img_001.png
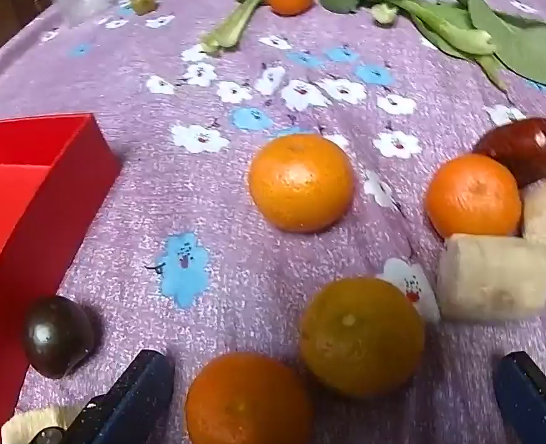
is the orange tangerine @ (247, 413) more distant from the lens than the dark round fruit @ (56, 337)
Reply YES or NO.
NO

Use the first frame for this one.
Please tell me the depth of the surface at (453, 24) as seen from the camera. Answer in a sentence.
It's 20.9 centimetres away.

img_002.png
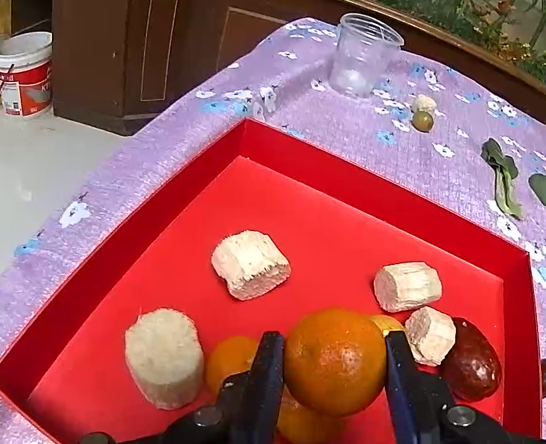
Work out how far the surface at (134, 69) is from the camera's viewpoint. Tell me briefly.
Maybe 133.6 centimetres.

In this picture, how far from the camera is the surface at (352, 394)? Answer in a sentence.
That's 9.9 centimetres.

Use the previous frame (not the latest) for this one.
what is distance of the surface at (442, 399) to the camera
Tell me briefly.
Looks like 9.6 centimetres.

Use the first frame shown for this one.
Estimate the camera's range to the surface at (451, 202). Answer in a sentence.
It's 11.3 centimetres away.

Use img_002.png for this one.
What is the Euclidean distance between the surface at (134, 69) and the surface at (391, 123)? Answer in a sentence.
They're about 124.5 centimetres apart.

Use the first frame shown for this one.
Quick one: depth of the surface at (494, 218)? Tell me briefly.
Depth: 10.6 centimetres.

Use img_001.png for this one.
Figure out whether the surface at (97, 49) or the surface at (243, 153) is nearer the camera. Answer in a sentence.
The nearer one is the surface at (243, 153).

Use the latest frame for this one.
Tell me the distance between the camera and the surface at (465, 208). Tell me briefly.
Roughly 30.9 centimetres from the viewpoint.

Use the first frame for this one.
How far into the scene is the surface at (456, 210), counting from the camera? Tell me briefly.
Close to 11.2 centimetres.

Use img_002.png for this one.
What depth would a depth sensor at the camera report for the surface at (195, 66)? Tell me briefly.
About 140.8 centimetres from the camera.

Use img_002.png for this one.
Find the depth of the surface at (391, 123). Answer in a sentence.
It's 39.9 centimetres away.

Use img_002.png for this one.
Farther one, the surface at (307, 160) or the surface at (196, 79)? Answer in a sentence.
I think the surface at (196, 79).

